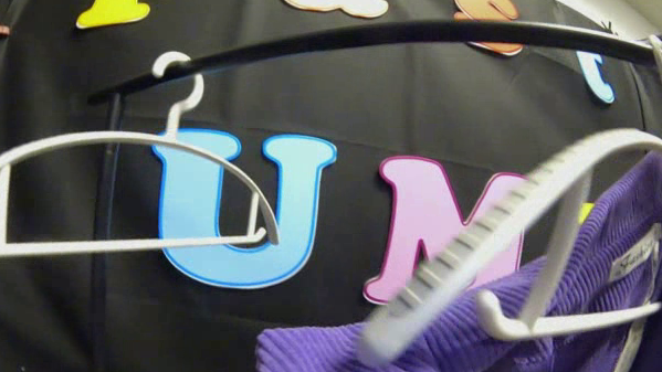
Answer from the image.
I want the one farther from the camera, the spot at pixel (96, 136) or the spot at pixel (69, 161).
The spot at pixel (69, 161).
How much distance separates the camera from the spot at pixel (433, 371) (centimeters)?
~11.6 centimetres.
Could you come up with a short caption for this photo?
White hangers and a purple garment in front of colourful letters on a black backdrop.
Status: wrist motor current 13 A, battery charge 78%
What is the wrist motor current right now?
The wrist motor current is 13 A.
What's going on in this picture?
A white hanger hangs from a black rail while another white hanger is close to the camera by a purple ribbed garment, with colourful cut-out letters on a dark backdrop behind them.
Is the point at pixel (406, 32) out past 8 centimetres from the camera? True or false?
True.
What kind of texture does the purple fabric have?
The purple fabric has a ribbed texture, like corduroy.
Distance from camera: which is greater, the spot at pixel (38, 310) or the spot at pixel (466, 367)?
The spot at pixel (38, 310).
